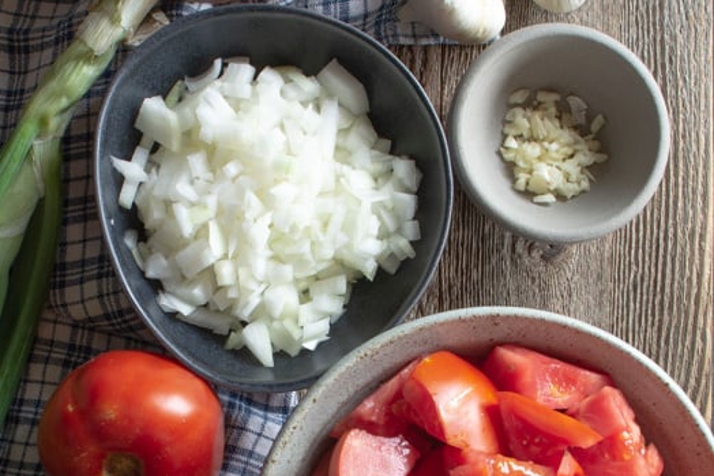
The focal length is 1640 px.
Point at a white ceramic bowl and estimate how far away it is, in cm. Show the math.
Position in the image: (600, 93)
Edges: (463, 77), (660, 180)
Span in pixels = √((660 - 463)² + (180 - 77)²) = 222 px
Actual span ≈ 9.6 cm
Distance from the camera = focal length · actual span / span in pixels = 1640 · 9.6 / 222 = 70.9 cm
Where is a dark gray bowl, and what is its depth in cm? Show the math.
Position in the image: (308, 55)
Edges: (237, 6), (322, 371)
Span in pixels = √((322 - 237)² + (371 - 6)²) = 375 px
Actual span ≈ 16.5 cm
Distance from the camera = focal length · actual span / span in pixels = 1640 · 16.5 / 375 = 72.2 cm
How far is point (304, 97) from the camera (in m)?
0.727
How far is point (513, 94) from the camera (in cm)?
72.7
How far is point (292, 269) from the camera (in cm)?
71.4
